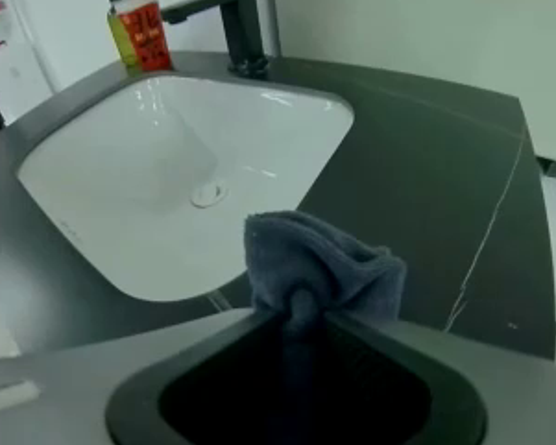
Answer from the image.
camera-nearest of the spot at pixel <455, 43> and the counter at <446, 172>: the counter at <446, 172>
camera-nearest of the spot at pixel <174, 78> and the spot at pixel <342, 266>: the spot at pixel <342, 266>
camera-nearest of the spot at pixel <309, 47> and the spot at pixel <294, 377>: the spot at pixel <294, 377>
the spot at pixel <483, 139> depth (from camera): 20.3 centimeters
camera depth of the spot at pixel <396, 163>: 20.3 centimeters
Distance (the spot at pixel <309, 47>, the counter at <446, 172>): 48.8 centimeters
